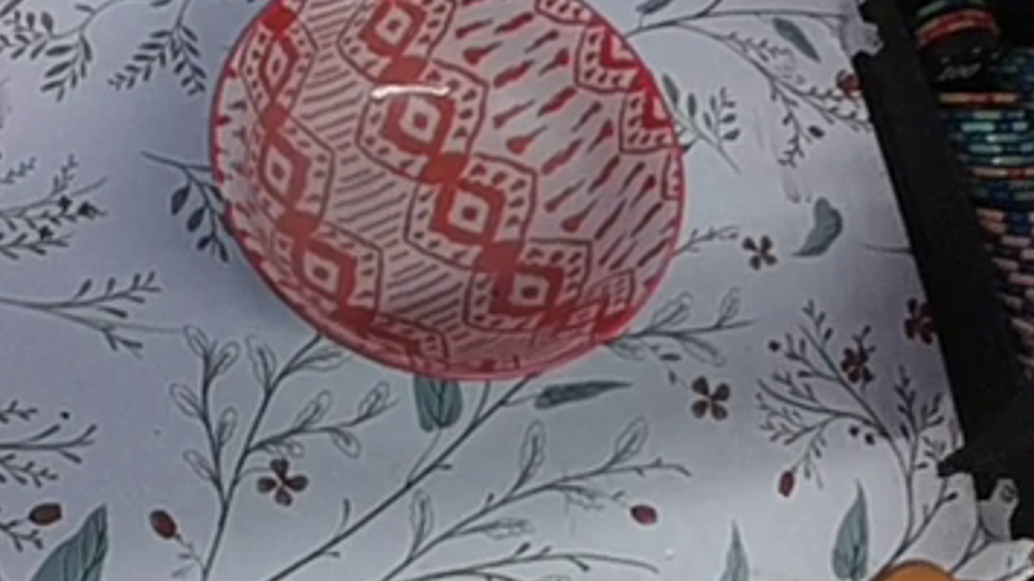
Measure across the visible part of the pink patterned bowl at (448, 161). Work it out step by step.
Real span ≈ 11.6 cm
Edge pixels: (213, 162), (681, 162)
Span in pixels = 681 - 213 = 468 px
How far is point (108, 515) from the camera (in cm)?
23.5
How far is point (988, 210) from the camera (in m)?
0.31
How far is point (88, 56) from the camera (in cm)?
27.6
